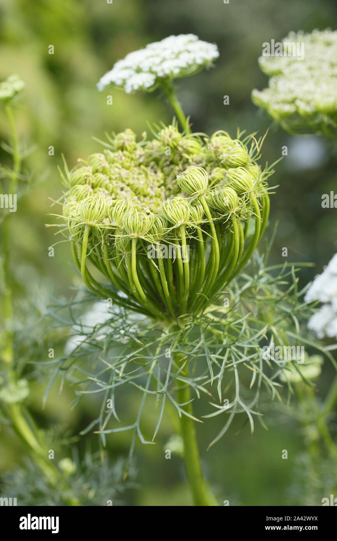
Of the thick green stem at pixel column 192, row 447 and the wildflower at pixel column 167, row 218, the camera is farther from the thick green stem.
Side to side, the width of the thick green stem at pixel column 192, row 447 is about 0.2 inches.
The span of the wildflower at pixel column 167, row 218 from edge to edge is 2.9 inches.
